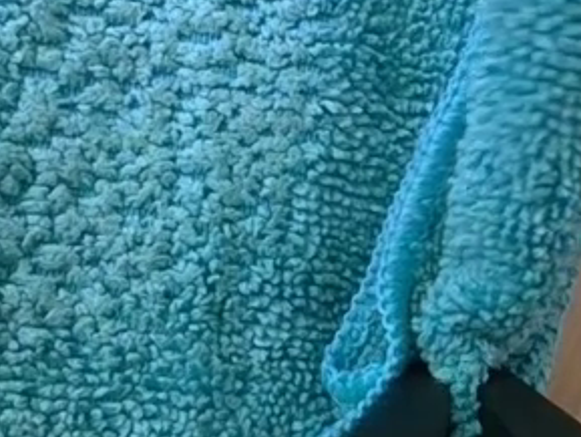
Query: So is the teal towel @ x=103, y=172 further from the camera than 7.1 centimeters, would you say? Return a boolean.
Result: True
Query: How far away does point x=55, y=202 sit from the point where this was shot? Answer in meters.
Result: Approx. 0.121 meters
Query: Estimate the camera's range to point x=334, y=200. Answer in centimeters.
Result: Approx. 11.8 centimeters
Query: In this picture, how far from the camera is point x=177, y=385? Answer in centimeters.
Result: Approx. 11.8 centimeters
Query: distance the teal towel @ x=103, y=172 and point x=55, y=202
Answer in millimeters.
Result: Approx. 10 millimeters
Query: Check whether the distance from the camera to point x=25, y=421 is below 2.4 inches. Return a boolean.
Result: False
